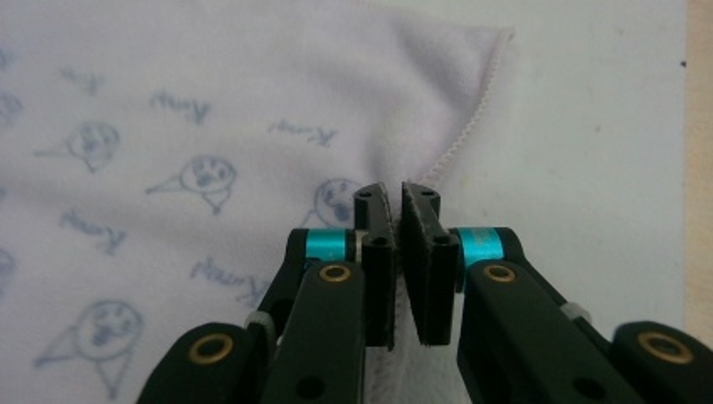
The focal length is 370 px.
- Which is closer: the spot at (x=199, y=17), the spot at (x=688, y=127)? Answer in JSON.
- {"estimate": "spot at (x=688, y=127)"}
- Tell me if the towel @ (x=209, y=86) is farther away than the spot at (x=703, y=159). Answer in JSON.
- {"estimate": true}
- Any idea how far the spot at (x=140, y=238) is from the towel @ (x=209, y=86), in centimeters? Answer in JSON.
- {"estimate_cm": 7.0}
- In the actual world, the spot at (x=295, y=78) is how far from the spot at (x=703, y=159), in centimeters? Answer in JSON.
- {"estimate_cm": 15.4}
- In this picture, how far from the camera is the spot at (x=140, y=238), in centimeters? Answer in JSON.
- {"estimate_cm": 12.7}
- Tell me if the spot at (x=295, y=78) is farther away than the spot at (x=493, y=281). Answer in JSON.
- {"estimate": true}
